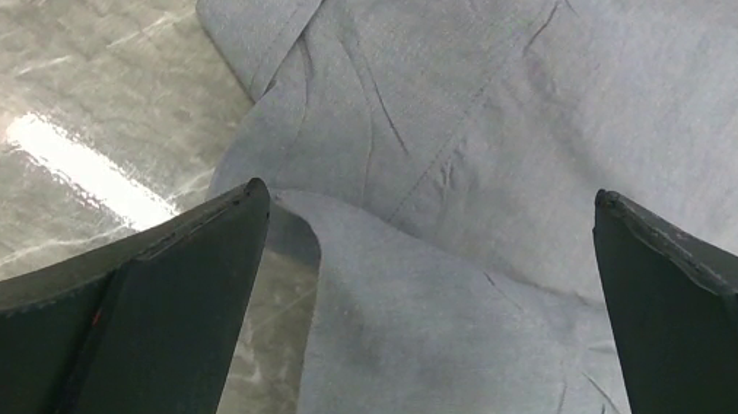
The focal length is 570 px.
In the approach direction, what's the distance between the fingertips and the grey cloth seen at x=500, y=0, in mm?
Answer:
136 mm
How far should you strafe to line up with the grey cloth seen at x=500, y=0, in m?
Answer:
Right: 0.027 m
